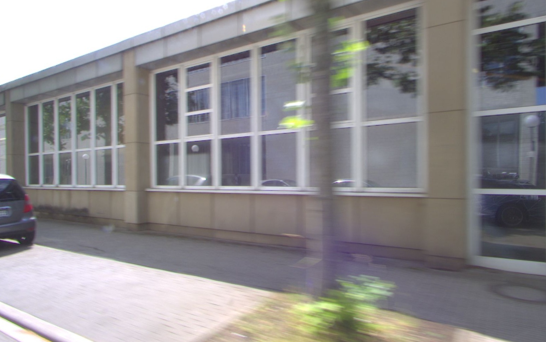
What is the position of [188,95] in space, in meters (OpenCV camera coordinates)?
(-2.13, -1.82, 8.86)

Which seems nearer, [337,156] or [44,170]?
[337,156]

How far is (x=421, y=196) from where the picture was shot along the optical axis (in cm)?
551

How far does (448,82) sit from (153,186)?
298 inches

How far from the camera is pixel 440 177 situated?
5.08 metres

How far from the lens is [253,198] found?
7.51 meters

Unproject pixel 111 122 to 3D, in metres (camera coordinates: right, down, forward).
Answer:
(-5.29, -1.53, 11.60)

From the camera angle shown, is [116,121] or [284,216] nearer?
[284,216]

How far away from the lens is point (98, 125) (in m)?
11.5

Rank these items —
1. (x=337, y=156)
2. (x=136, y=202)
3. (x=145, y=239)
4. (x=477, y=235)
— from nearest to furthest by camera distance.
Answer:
1. (x=337, y=156)
2. (x=477, y=235)
3. (x=145, y=239)
4. (x=136, y=202)

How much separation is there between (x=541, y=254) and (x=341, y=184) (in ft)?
18.6

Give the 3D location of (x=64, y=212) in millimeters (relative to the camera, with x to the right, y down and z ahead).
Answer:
(-7074, 1373, 12018)

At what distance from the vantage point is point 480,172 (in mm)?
5248

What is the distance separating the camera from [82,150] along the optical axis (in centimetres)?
1175

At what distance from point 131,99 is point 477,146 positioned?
819 centimetres

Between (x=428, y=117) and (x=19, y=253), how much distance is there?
313 inches

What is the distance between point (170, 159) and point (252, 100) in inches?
114

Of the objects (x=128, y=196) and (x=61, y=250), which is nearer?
(x=61, y=250)

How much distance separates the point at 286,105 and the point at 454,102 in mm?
4222

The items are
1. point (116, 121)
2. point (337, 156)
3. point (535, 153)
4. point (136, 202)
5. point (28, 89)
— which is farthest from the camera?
point (28, 89)

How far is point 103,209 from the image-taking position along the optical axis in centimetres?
1076

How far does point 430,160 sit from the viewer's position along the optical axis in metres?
5.14

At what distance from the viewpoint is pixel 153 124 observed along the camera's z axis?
9613 mm
